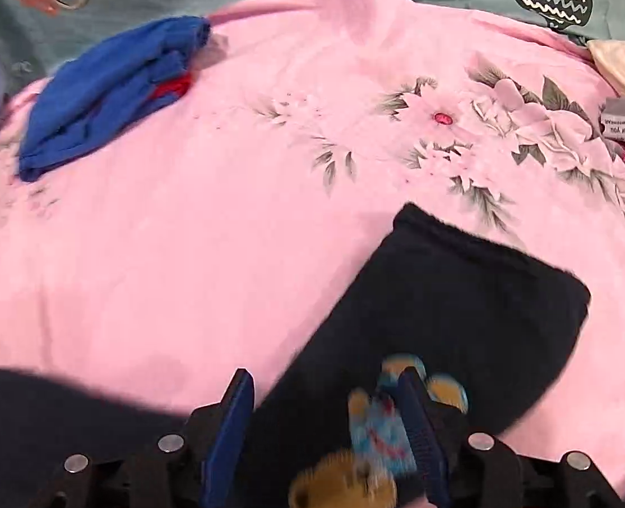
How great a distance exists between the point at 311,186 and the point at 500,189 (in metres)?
0.134

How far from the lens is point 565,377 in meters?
0.143

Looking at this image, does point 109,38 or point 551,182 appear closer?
point 551,182

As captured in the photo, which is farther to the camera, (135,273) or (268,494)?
(135,273)

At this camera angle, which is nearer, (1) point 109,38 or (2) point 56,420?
(2) point 56,420

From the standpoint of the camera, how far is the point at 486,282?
6.46 inches

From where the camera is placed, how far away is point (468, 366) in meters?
0.144

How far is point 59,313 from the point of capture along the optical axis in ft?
0.658

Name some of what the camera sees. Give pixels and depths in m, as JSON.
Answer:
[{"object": "sheet", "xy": [165, 261], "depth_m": 0.212}, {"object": "pants", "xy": [457, 305], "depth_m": 0.160}]

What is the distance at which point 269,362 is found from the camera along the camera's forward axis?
0.171m

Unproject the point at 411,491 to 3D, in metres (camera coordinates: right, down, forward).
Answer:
(0.040, 0.096, 0.113)

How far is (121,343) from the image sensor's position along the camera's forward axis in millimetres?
184

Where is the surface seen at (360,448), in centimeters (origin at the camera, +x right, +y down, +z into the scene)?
(1.8, 7.6, 12.0)

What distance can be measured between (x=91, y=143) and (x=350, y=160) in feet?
0.812

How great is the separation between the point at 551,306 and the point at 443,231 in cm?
7.4

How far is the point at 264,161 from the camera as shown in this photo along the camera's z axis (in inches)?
9.71

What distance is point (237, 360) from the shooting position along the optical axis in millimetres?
173

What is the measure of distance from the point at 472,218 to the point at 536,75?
0.236m
